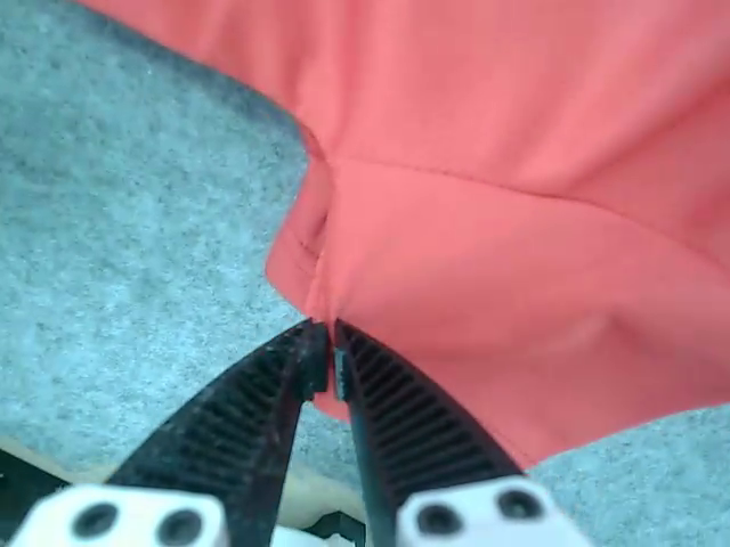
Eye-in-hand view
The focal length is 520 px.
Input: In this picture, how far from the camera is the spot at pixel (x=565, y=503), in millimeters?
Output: roughly 191mm
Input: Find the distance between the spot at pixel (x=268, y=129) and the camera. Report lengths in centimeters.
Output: roughly 14.0cm
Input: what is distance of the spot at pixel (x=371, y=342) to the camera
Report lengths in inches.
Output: roughly 4.9in
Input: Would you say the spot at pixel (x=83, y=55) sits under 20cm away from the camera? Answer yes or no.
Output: yes
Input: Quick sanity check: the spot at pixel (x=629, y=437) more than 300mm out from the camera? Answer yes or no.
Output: no
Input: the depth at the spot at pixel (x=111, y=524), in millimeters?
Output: roughly 73mm
